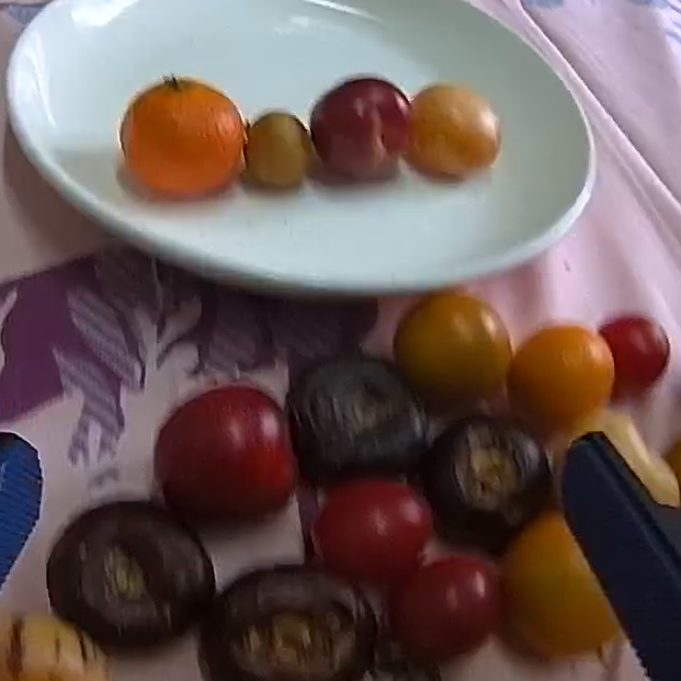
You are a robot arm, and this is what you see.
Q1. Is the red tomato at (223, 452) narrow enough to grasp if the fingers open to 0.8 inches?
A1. no

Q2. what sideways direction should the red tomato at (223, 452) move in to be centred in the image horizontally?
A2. right

